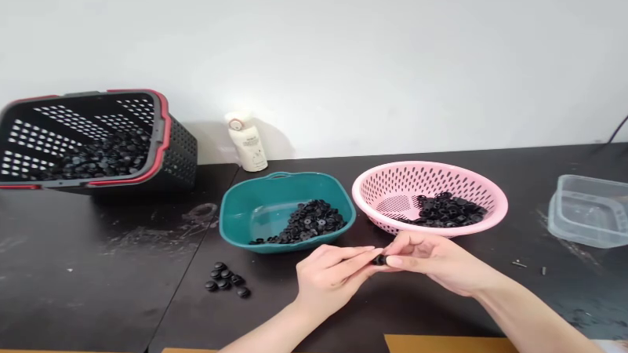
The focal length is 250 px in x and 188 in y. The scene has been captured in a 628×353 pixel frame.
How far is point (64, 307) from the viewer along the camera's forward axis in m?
0.326

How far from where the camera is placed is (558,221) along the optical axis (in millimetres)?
413

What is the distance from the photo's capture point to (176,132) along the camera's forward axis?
1.777 feet

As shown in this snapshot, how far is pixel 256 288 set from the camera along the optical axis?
13.79 inches

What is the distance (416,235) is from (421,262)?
4.1 cm

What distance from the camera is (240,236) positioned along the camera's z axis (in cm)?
40.1

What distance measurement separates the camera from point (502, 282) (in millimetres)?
242

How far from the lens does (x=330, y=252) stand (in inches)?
10.61

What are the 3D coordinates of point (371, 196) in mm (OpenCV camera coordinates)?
(118, 59, 519)

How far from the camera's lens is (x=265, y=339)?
9.16 inches

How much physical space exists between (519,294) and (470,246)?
178mm

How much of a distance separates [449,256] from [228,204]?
0.350m

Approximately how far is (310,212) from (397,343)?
0.294m

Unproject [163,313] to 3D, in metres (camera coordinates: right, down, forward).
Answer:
(-0.220, 0.262, 0.311)

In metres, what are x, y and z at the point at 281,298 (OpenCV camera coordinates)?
(-0.050, 0.246, 0.338)

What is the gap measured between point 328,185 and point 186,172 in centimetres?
33.5

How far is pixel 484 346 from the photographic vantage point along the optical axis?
25.9 centimetres
